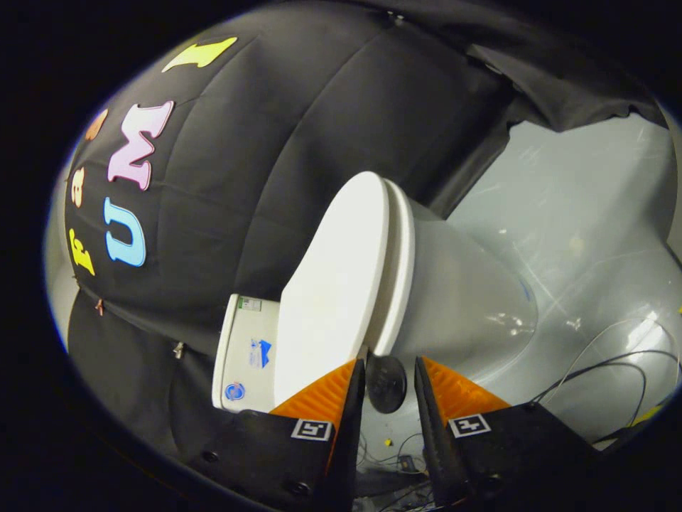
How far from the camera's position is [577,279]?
0.33 meters

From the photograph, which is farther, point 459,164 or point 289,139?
point 459,164

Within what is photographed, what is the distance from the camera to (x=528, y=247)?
1.637 ft

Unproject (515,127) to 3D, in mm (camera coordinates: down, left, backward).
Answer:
(-705, -750, -648)

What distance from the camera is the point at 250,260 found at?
2.740 feet

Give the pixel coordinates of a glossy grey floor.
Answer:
(587, 212)

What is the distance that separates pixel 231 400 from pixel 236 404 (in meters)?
0.02

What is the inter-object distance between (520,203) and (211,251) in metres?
1.12

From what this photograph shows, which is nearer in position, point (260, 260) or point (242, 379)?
point (242, 379)

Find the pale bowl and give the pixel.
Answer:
(474,305)

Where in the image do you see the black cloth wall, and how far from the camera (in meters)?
(246, 177), 0.649 meters

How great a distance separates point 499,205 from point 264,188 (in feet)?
2.65

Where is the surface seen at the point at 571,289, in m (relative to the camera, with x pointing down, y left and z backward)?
(0.095, -0.556, -0.337)

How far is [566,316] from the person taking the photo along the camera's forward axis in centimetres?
32.3

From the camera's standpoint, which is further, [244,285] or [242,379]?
[244,285]

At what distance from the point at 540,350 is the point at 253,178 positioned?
0.99 m

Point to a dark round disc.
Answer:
[385, 385]

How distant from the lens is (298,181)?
0.69 m

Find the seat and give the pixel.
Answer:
[401,269]

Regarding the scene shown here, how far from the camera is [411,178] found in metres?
0.75

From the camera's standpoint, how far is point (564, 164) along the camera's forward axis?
1.376 ft

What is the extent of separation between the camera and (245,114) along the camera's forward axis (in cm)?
51.7

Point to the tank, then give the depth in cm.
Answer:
(246, 352), 47.9 cm
